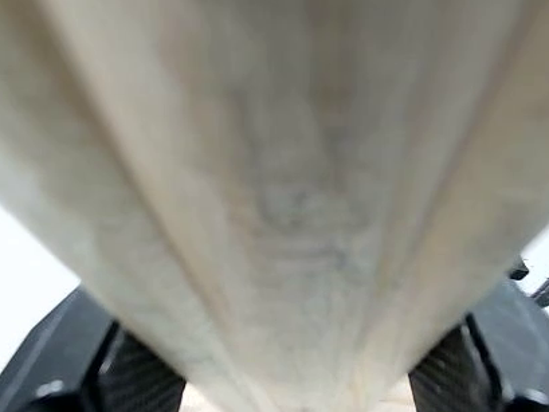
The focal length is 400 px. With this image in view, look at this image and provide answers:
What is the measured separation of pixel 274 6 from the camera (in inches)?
1.12

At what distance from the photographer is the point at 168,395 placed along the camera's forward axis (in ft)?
0.239

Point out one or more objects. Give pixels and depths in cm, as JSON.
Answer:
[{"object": "held leg", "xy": [283, 116], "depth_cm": 3.3}]

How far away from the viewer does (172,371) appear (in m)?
0.073

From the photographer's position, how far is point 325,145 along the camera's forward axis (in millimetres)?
35

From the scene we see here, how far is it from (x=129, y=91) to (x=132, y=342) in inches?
1.69

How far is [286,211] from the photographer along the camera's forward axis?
0.040m

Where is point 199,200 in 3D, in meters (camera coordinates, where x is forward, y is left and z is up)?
(0.041, 0.007, 0.001)

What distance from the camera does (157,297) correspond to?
56 millimetres

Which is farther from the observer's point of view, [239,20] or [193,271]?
[193,271]

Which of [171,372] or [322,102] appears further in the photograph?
[171,372]

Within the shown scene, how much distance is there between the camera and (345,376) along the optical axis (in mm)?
68

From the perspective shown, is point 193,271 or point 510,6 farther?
point 193,271

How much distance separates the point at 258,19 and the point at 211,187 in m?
0.016

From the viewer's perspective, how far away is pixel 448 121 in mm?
34

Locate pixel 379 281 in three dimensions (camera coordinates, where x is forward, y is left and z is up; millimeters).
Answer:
(49, -13, -9)
